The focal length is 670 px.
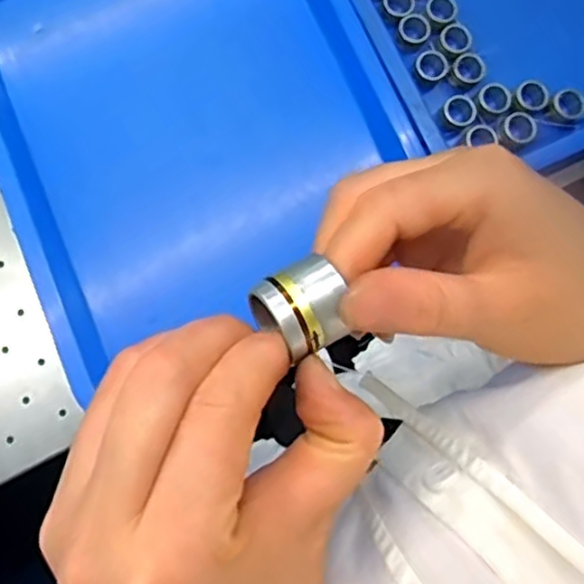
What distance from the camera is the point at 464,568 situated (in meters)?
0.200

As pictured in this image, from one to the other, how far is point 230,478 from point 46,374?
0.378 meters

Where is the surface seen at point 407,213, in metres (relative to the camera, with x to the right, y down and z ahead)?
(0.033, -0.024, 0.195)

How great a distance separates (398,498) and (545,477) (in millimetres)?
46

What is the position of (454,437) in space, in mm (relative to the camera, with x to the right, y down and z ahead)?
(52, 44, 233)

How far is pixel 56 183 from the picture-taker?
1.639 feet

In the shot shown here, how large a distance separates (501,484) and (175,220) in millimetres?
354

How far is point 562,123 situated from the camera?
1.740 feet

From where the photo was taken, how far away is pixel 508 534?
204 millimetres

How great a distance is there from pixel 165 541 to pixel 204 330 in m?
0.049

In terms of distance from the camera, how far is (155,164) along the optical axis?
1.673 feet

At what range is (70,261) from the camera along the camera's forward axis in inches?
19.61

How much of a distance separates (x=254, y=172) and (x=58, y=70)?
0.175 meters

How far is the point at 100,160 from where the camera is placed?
50.5 cm

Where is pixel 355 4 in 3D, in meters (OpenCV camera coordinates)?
(0.051, -0.230, 0.503)

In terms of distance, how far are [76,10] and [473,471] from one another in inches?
18.22

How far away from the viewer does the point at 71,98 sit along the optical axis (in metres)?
0.502

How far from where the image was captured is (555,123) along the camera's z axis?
1.746 feet
